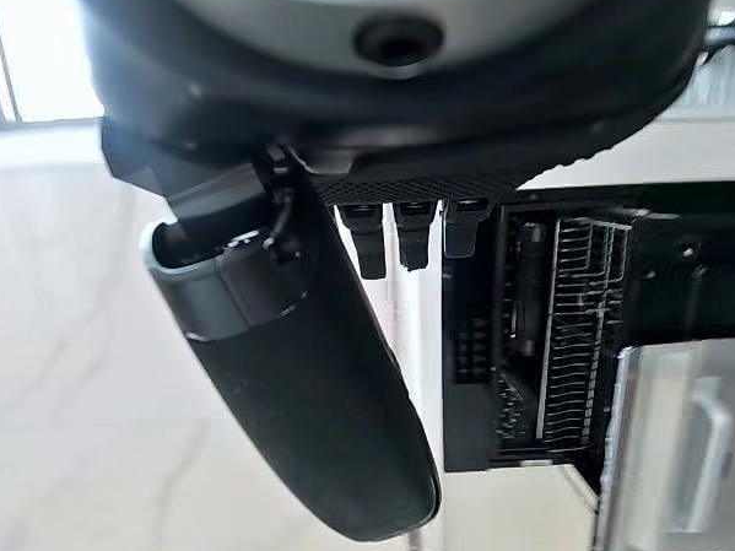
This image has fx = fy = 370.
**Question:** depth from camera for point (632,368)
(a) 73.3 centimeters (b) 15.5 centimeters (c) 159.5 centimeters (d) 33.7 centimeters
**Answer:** d

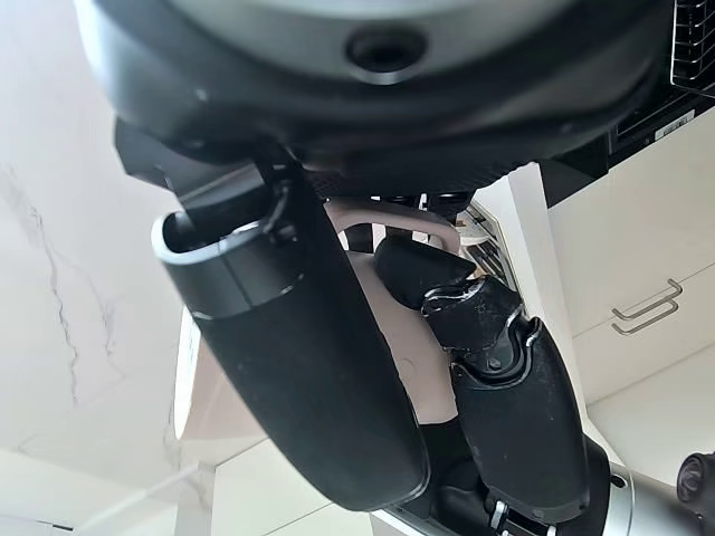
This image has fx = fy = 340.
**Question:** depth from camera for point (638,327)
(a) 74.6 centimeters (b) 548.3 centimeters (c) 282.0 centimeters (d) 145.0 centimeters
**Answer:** a

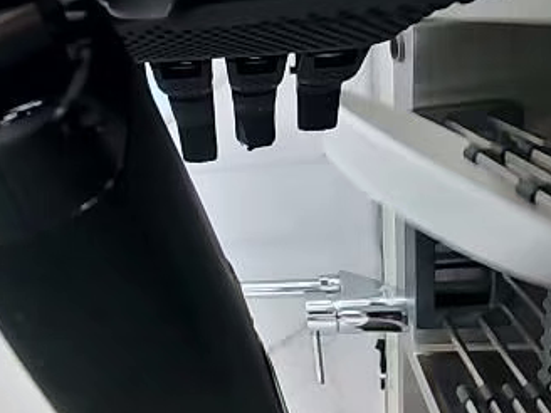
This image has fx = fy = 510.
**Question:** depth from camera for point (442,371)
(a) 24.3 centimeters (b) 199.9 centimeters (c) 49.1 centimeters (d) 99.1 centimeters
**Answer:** c

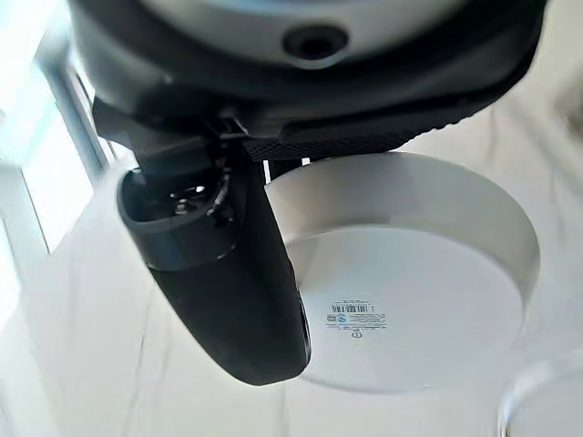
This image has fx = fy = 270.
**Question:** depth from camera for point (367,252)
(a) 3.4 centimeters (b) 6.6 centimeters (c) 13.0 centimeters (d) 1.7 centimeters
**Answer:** c

